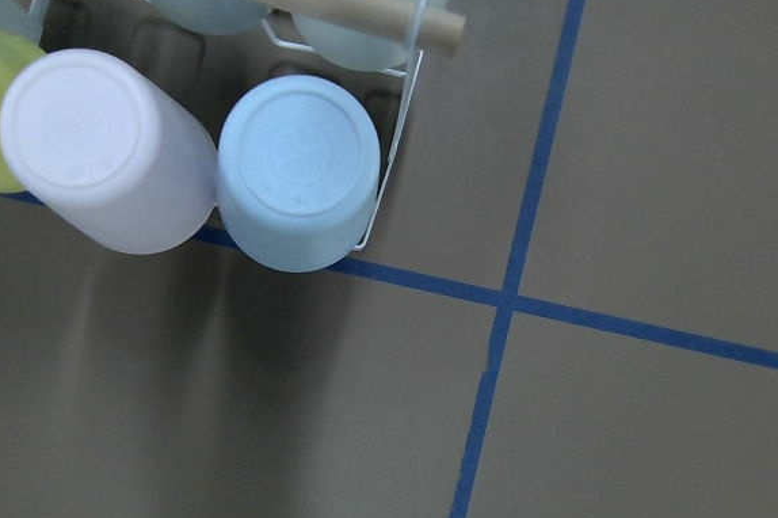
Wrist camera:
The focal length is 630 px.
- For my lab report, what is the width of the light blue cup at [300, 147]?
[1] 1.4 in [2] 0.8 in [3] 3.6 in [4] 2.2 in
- 4
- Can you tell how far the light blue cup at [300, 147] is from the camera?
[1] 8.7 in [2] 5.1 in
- 1
